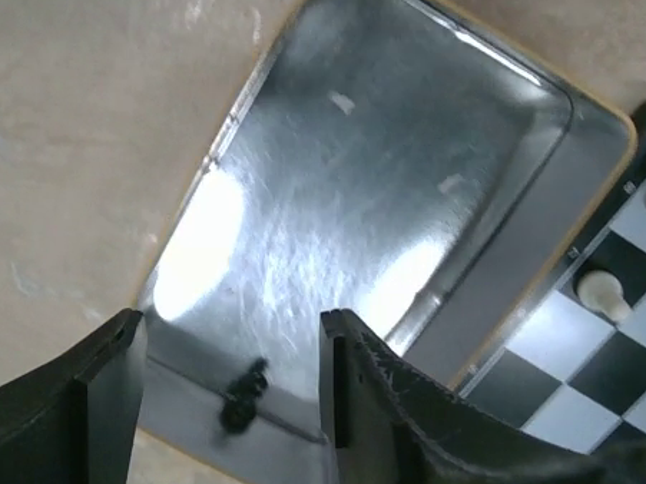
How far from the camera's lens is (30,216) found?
25.6 cm

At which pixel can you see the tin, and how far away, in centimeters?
[374, 199], 25.4 centimeters

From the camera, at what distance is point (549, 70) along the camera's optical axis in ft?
0.775

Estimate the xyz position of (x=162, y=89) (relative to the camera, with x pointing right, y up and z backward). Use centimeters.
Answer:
(-6.4, 6.0, -23.8)

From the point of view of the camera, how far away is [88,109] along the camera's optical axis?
24.0 cm

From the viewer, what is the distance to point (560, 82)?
0.777 feet

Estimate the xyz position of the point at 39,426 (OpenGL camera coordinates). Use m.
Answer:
(-0.036, -0.023, -0.076)

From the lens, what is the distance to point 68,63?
23.3 cm

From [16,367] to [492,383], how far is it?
0.712 ft

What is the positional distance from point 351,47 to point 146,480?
230 millimetres

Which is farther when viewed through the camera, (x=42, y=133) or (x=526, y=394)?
(x=526, y=394)

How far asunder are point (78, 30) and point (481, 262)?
189 millimetres

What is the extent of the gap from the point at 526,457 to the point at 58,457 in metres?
0.058

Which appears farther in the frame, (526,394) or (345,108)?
(526,394)

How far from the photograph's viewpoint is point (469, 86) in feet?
0.783

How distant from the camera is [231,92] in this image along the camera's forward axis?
239 mm

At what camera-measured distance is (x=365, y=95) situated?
23.8cm
